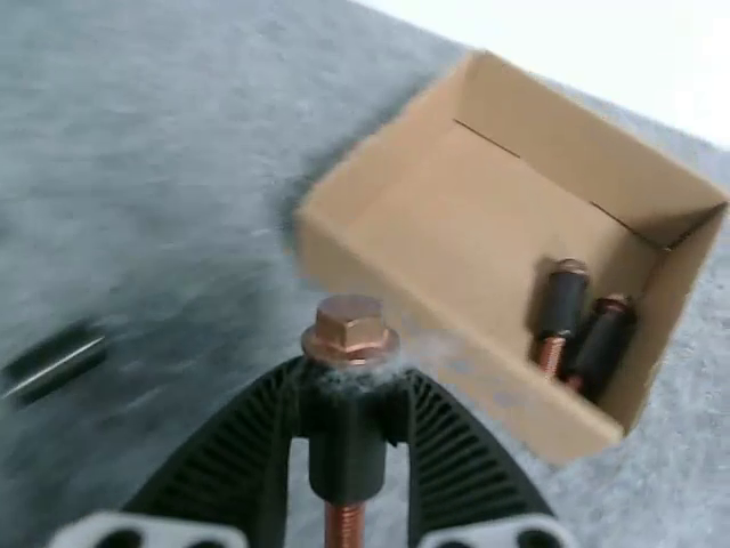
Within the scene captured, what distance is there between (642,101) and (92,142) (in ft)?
1.135

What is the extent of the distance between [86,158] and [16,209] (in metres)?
0.043

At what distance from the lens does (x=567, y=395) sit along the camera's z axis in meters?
0.188

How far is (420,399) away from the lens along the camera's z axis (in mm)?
105

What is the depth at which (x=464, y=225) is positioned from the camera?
28.3 cm

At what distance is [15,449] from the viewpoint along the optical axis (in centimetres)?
19.7

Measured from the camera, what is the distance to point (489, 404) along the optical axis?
0.225m

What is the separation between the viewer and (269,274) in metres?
0.251

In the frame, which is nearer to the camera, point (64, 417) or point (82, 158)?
point (64, 417)

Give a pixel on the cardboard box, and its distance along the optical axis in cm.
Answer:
(479,228), 28.3 cm

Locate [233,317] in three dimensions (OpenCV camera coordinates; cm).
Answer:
(-6.7, 2.0, 23.7)

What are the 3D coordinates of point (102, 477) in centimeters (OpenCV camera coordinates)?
(-10.6, 7.7, 19.6)

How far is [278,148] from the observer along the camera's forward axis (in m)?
0.294

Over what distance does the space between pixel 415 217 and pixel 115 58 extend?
0.207 m

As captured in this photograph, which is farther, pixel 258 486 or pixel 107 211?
pixel 107 211

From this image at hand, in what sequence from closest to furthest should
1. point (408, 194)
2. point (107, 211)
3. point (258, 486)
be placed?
point (258, 486)
point (107, 211)
point (408, 194)

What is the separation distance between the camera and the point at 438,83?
27.2 cm

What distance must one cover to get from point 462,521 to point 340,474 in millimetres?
39
